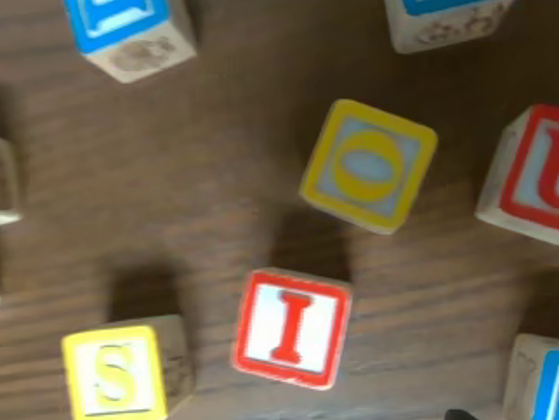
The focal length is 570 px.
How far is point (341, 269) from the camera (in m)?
0.189
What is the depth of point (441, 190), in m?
0.182
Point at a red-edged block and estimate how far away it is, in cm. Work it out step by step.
Pixel: (295, 306)
Edge pixels: (281, 380), (302, 274)
Size in pixels = sqrt((302 - 281)^2 + (380 - 274)^2) = 108 px
Physical size: about 3.1 cm
Depth = focal length * physical size / size in pixels = 570 * 3.1 / 108 = 16.4 cm
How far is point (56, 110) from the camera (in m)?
0.209
